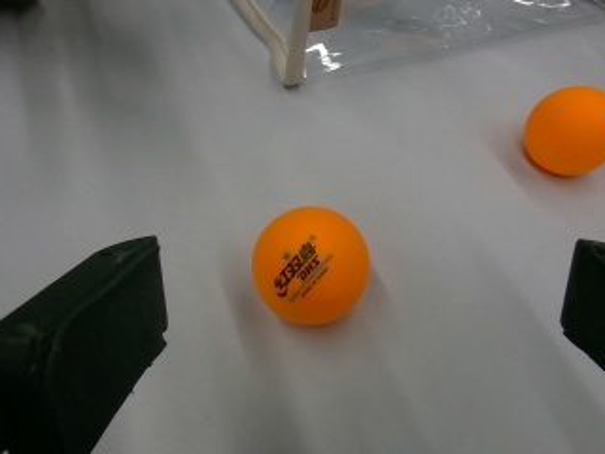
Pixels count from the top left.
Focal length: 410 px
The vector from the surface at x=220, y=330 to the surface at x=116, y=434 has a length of 4 cm.
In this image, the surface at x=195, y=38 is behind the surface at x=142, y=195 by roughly 6 cm.
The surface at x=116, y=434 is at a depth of 13 cm.
